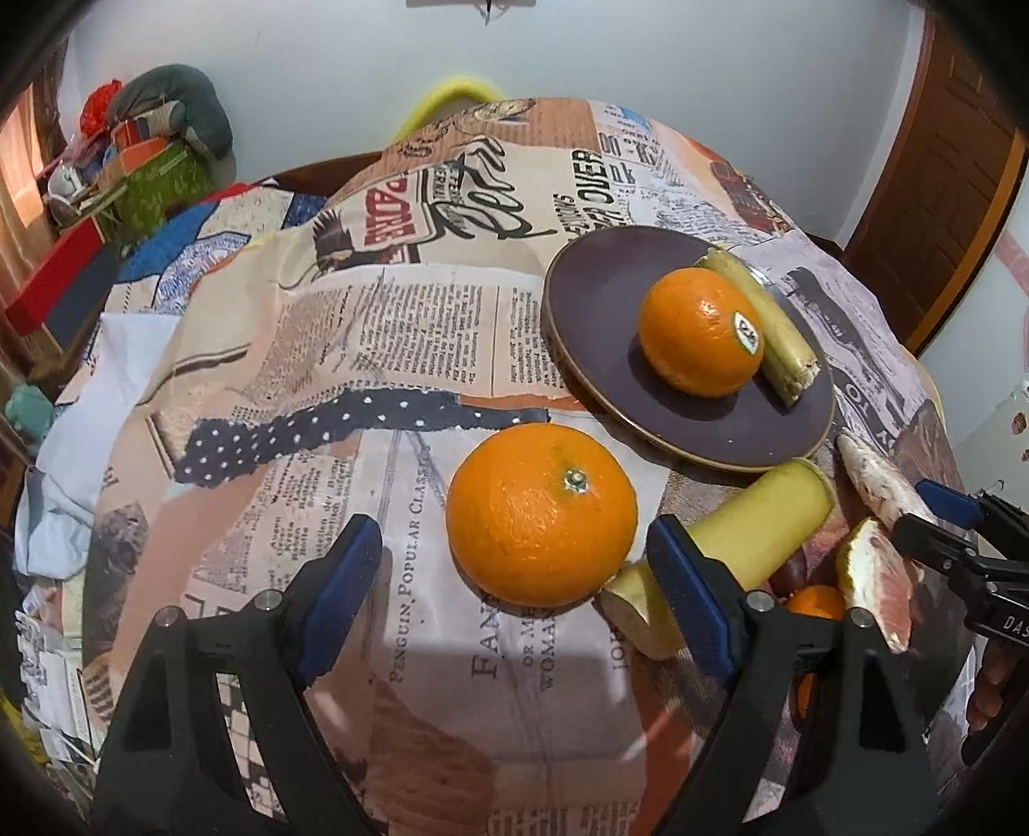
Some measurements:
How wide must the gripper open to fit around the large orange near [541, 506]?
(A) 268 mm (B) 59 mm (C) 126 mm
(B) 59 mm

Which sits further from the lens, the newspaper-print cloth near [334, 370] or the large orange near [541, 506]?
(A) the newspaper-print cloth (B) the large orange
(A) the newspaper-print cloth

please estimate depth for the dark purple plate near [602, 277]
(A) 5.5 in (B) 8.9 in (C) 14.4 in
(B) 8.9 in

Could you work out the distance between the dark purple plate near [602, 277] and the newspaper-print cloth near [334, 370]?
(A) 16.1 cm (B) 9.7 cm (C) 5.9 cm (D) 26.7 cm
(A) 16.1 cm

